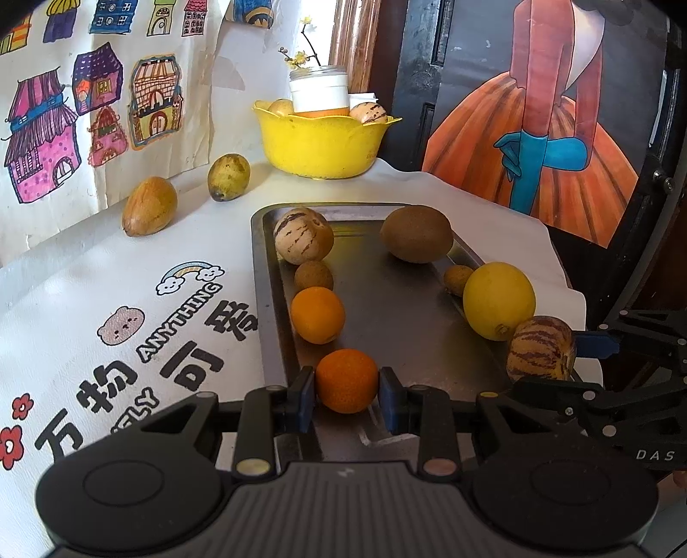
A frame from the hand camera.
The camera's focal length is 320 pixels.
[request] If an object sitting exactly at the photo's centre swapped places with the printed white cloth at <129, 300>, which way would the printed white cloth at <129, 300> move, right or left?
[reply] right
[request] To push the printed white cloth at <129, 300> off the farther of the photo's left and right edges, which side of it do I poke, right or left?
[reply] left
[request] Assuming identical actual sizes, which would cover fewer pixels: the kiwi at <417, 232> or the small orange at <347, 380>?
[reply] the kiwi
